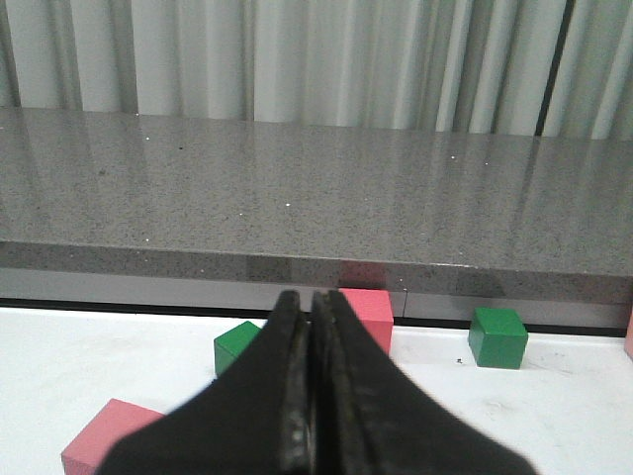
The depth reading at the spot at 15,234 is 0.600 meters.
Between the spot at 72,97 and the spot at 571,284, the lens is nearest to the spot at 571,284.
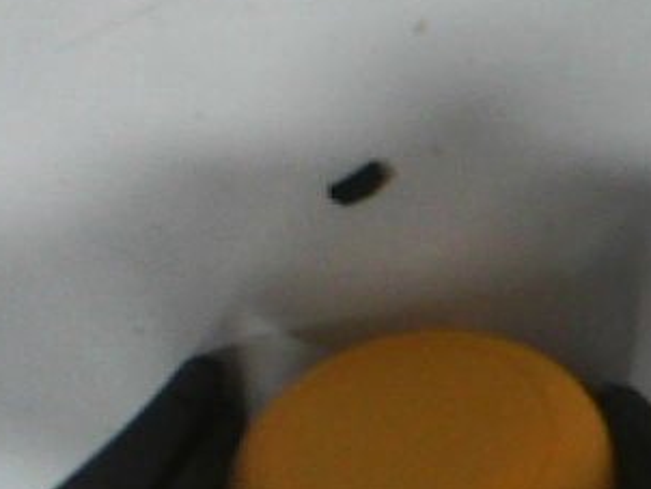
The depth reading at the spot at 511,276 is 0.109 meters.
